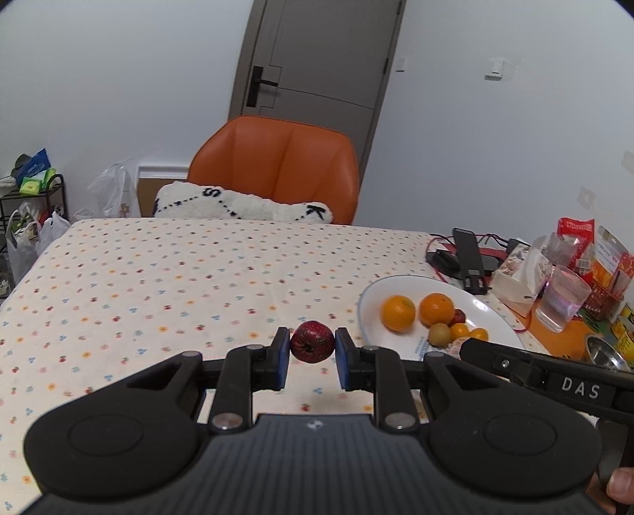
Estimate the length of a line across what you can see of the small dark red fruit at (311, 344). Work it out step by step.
Real size ≈ 2.2 cm
Endpoints: (303, 361), (322, 324)
Size in the image = sqrt((322 - 303)^2 + (361 - 324)^2) = 42 px
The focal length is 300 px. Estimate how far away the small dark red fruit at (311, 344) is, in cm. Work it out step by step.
Depth = focal length * real size / size in the image = 300 * 2.2 / 42 = 15.7 cm
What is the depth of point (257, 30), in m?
1.173
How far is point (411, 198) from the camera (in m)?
1.405
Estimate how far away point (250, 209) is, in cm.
71.4
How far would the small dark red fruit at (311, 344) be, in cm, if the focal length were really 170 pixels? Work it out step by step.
Depth = focal length * real size / size in the image = 170 * 2.2 / 42 = 8.9 cm
